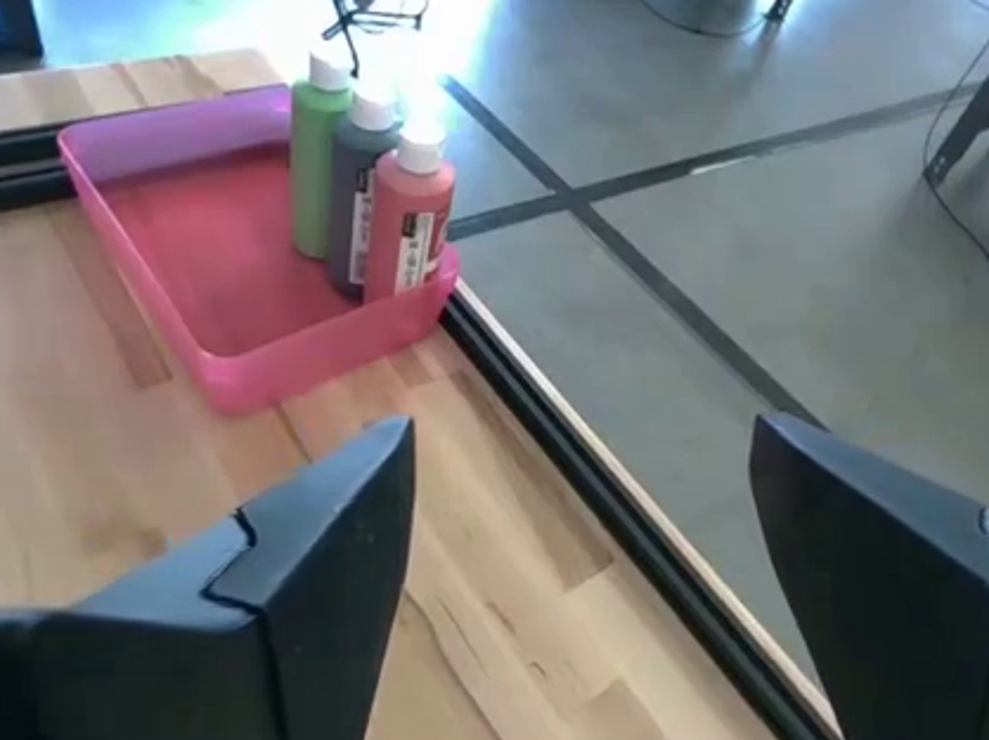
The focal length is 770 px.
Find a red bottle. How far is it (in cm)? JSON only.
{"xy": [415, 176], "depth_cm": 46.6}
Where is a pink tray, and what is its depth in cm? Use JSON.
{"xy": [178, 166], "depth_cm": 62.0}
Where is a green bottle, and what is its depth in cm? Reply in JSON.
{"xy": [325, 93], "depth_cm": 49.0}
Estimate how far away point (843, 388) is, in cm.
188.3
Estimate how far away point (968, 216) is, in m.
2.587
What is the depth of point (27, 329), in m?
0.495
